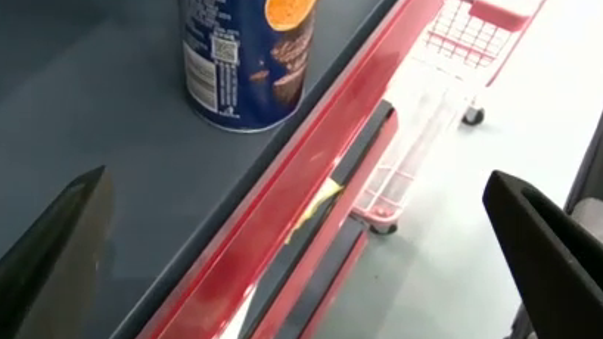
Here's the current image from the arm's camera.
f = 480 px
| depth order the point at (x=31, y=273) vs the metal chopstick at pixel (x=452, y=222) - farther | Not found. |
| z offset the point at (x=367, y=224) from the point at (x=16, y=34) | 912 mm. |
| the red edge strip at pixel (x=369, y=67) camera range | 314 mm. |
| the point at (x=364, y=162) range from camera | 804 mm. |
